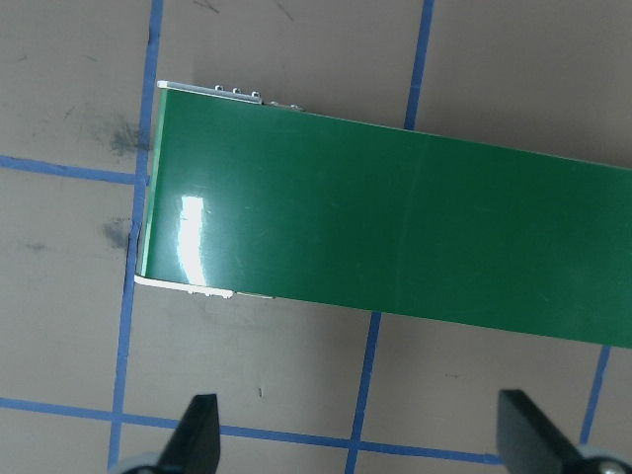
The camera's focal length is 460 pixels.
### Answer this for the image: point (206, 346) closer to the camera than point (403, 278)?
No

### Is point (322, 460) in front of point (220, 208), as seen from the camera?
No

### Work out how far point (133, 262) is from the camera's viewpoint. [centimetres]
44cm

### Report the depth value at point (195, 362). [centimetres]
45cm

